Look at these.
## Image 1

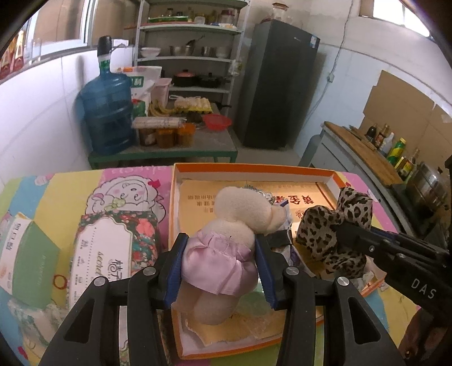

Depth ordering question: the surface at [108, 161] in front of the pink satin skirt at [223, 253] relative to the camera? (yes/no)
no
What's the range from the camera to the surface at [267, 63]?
approximately 125.6 cm
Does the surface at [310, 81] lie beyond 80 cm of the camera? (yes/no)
yes
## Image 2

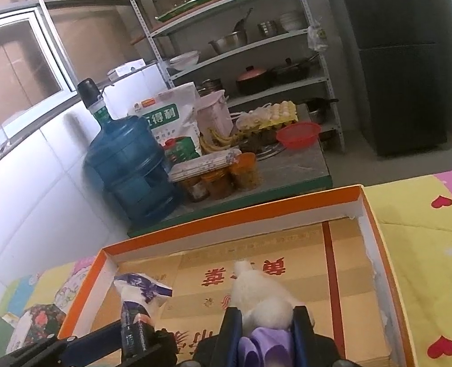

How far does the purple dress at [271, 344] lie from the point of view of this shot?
approximately 8.4 cm
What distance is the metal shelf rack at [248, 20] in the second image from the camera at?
approximately 178.5 cm
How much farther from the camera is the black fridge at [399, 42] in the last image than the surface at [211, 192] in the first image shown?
97.9 cm
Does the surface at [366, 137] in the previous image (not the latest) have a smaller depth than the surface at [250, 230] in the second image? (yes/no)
no
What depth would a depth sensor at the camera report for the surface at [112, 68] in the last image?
approximately 163.4 cm
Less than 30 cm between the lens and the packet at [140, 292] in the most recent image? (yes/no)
yes
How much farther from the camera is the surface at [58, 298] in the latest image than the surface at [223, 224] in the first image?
21.8 cm
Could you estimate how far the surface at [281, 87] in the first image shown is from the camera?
approximately 145.9 cm
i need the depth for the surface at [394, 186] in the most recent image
approximately 24.0 cm
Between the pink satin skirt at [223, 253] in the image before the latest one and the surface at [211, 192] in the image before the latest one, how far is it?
approximately 15.2 cm
